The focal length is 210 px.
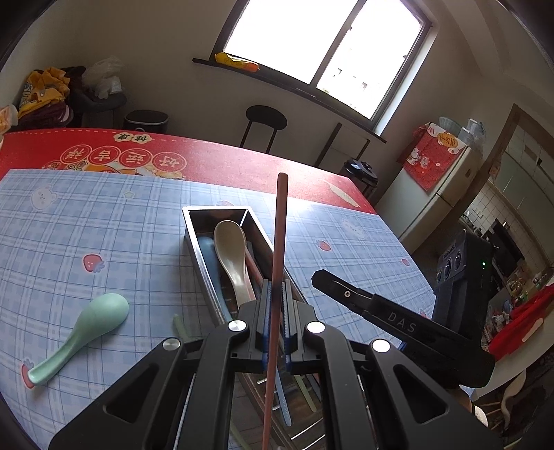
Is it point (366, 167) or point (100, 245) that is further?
point (366, 167)

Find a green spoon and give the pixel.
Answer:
[81, 332]

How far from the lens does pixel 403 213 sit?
160.1cm

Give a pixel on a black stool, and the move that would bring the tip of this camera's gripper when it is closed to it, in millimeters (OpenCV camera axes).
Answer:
(265,119), offset (-54, -666, 972)

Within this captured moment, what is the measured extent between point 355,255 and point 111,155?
52.3 centimetres

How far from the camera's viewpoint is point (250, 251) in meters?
0.272

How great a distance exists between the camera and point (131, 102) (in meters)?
0.805

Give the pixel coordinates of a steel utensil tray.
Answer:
(192,230)

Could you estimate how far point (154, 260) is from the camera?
218 millimetres

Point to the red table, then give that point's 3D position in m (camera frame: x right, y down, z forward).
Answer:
[215,155], at (-0.139, -0.171, 0.459)

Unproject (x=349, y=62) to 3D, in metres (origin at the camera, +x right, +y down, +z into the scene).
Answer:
(0.539, -1.214, 1.123)

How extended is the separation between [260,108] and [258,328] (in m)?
1.224

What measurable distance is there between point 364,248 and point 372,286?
0.107m

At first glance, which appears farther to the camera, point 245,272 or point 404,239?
point 404,239

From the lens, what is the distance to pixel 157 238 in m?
0.240

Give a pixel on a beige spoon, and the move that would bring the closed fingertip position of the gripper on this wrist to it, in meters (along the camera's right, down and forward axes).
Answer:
[230, 250], offset (-0.052, -0.011, 0.113)

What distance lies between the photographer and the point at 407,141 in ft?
5.122

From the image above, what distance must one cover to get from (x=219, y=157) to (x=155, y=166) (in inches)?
6.29

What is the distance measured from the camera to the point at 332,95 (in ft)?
4.279

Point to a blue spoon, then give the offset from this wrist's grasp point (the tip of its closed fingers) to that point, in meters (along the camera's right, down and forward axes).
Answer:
(209, 256), offset (-0.074, -0.005, 0.103)

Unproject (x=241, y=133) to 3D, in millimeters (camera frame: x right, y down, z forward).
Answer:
(-205, -591, 1194)

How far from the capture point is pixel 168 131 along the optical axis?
3.356 feet

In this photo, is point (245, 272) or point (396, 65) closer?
point (245, 272)
